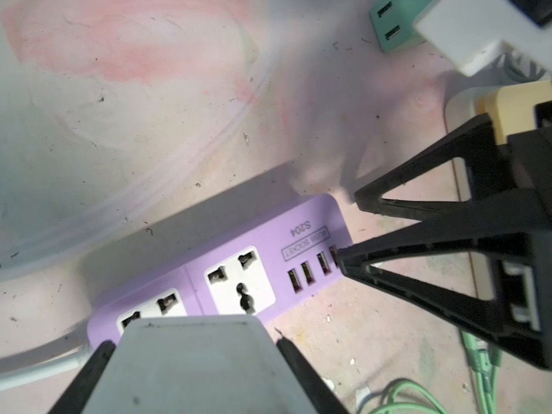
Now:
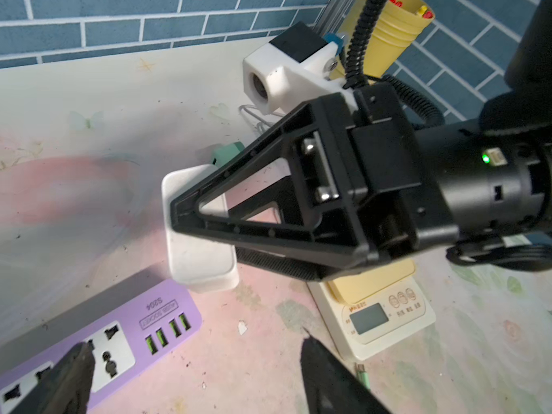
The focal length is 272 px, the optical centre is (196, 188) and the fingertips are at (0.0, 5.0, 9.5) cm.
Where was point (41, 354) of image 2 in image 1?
[163, 277]
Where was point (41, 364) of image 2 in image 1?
[165, 290]
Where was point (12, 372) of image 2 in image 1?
[127, 290]
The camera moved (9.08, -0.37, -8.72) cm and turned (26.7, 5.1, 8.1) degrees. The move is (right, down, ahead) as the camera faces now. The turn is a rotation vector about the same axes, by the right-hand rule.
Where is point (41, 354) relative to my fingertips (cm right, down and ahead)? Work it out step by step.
Match in image 1: (163, 277)
Lens distortion: small
With the camera's turn undone = (163, 277) rotated by (-26.7, -5.1, -8.1) degrees = (151, 469)
Parallax in y = 469 - 354 = 115 px
Pixels from centre = 469 - 188 = 281 px
Depth = (focal length * move down - pixels from centre * move ahead) / parallax = (272 * (-0.37) - 281 * (-8.72)) / 115 = (-100.64 - (-2450.32)) / 115 = 2349.68 / 115 = 20.4 cm
Right of the camera ≈ -11.7 cm
Down from the camera ≈ 11.6 cm
Offset = (right, down, depth) - fingertips = (-11.7, 11.6, 20.4) - (0.0, 5.0, 9.5) = (-11.7, 6.6, 10.9) cm
Between the fingers? no
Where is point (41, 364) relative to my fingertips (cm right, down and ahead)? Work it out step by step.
Match in image 1: (165, 290)
Lens distortion: small
With the camera's turn undone = (165, 290) rotated by (-26.7, -5.1, -8.1) degrees = (155, 493)
Parallax in y = 493 - 364 = 129 px
Pixels from centre = 493 - 188 = 305 px
Depth = (focal length * move down - pixels from centre * move ahead) / parallax = (272 * (-0.37) - 305 * (-8.72)) / 129 = (-100.64 - (-2659.6)) / 129 = 2558.96 / 129 = 19.8 cm
Right of the camera ≈ -11.3 cm
Down from the camera ≈ 11.9 cm
Offset = (right, down, depth) - fingertips = (-11.3, 11.9, 19.8) - (0.0, 5.0, 9.5) = (-11.3, 6.9, 10.3) cm
Between the fingers? no
